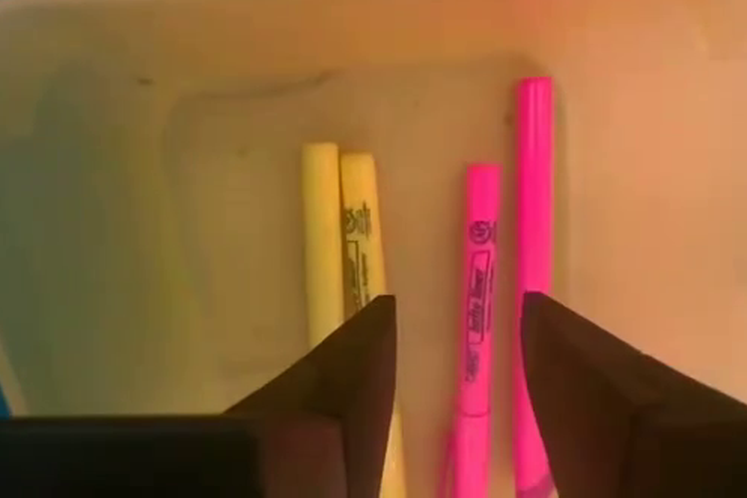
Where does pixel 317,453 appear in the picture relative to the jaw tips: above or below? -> below
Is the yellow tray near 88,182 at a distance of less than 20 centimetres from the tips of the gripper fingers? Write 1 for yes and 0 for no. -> 1
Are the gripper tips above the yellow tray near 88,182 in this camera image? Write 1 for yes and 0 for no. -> 0
